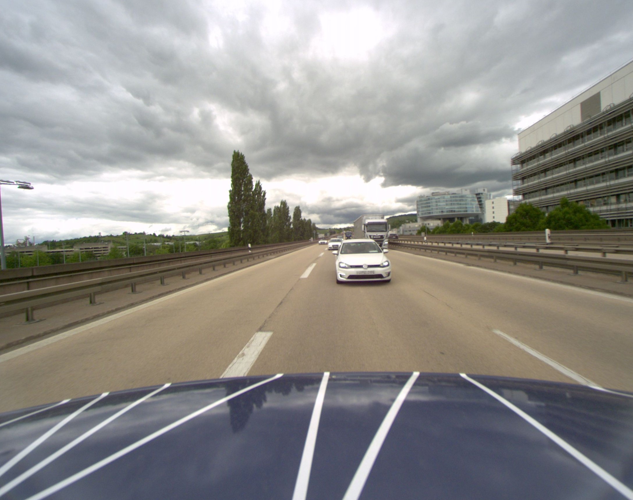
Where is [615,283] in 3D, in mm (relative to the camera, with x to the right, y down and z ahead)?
(8195, 908, 6941)

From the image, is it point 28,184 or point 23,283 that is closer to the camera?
point 23,283

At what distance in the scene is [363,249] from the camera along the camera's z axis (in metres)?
11.6

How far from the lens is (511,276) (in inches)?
369

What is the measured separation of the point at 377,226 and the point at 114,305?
88.5 feet

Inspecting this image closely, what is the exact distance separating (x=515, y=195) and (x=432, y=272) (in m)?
79.0

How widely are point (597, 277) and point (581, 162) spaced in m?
64.8

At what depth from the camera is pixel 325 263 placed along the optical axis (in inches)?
653

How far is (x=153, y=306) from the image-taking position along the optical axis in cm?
725

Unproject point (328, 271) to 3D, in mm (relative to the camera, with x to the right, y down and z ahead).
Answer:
(597, 1057, 13133)

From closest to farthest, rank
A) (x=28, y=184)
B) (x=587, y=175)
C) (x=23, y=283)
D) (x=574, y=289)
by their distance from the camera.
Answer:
(x=23, y=283) → (x=574, y=289) → (x=28, y=184) → (x=587, y=175)

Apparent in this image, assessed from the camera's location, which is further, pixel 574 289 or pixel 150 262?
pixel 150 262

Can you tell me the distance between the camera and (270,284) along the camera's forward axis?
398 inches

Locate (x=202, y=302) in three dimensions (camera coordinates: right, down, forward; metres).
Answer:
(-3.15, 1.43, 7.53)

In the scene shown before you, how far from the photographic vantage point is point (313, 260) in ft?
63.5

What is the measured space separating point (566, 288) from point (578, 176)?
6309cm

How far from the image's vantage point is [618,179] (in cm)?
4261

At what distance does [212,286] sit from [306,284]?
11.7ft

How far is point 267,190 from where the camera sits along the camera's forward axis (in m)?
62.4

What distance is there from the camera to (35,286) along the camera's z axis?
6443 millimetres

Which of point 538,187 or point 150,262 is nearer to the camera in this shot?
point 150,262

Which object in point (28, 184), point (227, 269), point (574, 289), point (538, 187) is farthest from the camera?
point (538, 187)

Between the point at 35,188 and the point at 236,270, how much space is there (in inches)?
800
